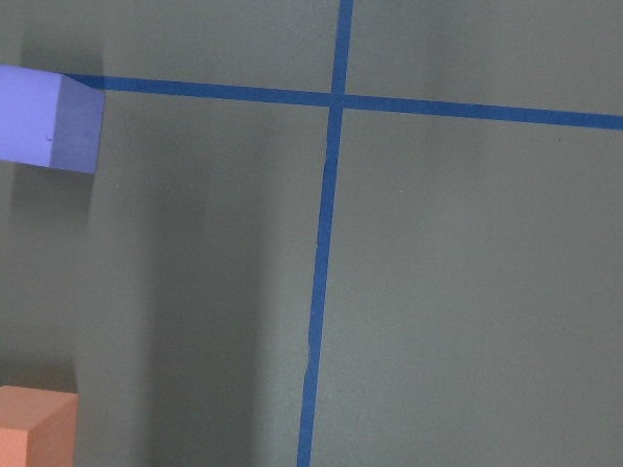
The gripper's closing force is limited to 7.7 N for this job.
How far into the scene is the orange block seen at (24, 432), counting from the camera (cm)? 31.3 centimetres
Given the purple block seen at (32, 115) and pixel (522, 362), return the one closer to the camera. the purple block seen at (32, 115)
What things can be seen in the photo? Purple block, orange block, blue lines, grey surface
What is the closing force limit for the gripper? The closing force limit is 7.7 N.
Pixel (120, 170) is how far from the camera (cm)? 36.5 centimetres
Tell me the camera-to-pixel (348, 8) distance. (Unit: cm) 35.4 centimetres
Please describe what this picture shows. A grey surface with crossing blue lines is seen from above, with a purple block and an orange block at the left edge.
